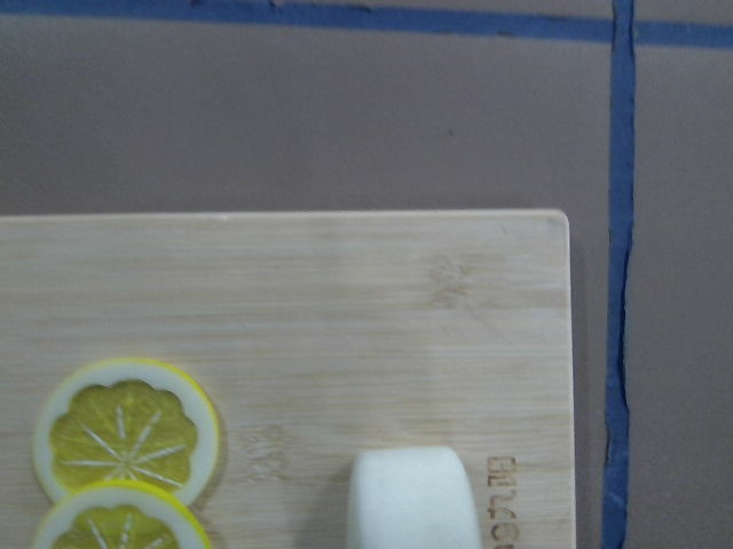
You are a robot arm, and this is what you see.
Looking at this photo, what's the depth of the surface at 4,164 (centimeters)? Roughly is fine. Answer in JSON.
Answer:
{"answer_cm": 18}
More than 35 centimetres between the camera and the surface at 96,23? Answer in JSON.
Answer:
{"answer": false}
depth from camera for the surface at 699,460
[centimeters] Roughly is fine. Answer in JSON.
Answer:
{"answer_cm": 20}
